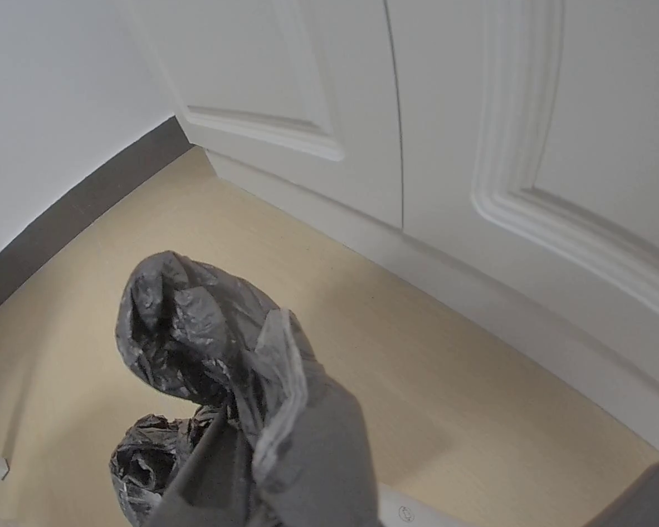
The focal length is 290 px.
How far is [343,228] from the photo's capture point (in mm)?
314

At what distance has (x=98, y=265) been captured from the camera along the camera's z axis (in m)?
0.412

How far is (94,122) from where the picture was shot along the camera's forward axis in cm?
42.7

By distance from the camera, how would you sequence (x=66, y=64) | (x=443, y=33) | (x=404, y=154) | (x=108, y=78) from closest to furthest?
(x=443, y=33) → (x=404, y=154) → (x=66, y=64) → (x=108, y=78)

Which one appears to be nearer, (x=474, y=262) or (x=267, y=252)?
(x=474, y=262)

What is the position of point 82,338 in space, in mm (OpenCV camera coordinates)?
(-349, 117, 313)

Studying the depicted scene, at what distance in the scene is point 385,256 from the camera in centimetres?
29.3

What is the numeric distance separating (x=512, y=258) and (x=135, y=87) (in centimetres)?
70.0

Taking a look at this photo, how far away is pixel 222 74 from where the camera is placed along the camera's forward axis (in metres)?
0.232

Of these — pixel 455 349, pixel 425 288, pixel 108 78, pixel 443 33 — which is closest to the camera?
pixel 443 33

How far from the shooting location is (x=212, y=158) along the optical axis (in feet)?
1.485

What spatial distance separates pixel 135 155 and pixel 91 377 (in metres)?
0.495

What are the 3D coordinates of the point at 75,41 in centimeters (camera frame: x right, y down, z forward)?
(-46.2, -43.6, 31.8)

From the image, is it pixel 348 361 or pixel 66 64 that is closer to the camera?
pixel 348 361

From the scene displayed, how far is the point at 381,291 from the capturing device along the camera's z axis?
11.85 inches

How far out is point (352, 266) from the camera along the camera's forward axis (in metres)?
0.326

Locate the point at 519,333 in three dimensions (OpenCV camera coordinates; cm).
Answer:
(15.5, 5.5, 21.8)

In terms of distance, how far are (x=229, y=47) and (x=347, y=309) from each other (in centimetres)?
26.7

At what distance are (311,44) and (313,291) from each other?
9.12 inches

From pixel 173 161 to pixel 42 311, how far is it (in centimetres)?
45.4

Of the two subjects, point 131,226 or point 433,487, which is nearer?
point 433,487

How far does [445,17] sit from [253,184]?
0.355 meters

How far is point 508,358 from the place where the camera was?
0.236 m
